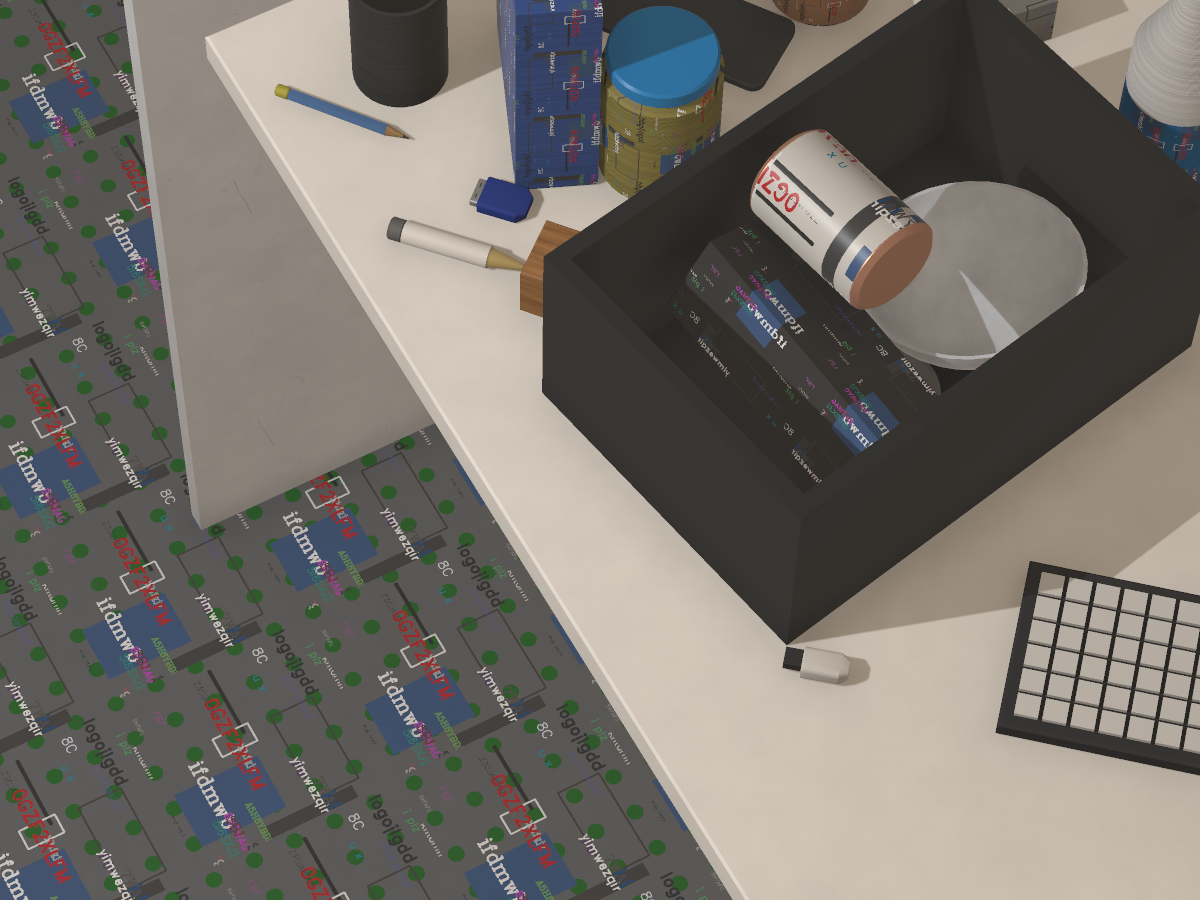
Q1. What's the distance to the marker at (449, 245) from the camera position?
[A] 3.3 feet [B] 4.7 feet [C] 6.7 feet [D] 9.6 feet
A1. D

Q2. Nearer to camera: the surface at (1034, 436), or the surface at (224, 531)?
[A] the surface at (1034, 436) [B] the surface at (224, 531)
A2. A

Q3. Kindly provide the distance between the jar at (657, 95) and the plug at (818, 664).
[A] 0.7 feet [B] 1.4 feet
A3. B

